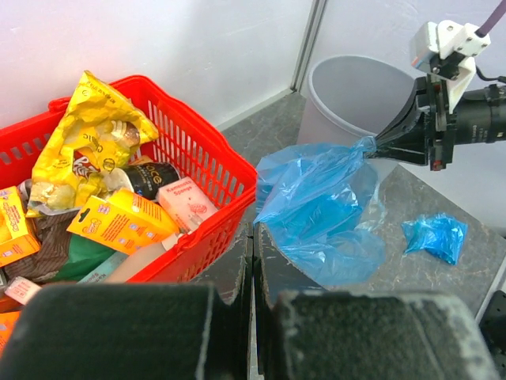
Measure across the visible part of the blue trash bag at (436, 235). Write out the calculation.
Physical size: about 13.4 cm
Opposite edges: (402, 228), (463, 242)
Apparent size = sqrt((463 - 402)^2 + (242 - 228)^2) = 63 px
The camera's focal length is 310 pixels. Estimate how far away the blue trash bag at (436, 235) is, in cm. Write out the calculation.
Distance = focal length * physical size / apparent size = 310 * 13.4 / 63 = 65.9 cm
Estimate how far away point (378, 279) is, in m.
0.638
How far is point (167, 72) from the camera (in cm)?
61.6
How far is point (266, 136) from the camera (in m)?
0.840
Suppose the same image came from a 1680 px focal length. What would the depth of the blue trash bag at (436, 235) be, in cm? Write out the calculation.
Distance = focal length * physical size / apparent size = 1680 * 13.4 / 63 = 357.3 cm
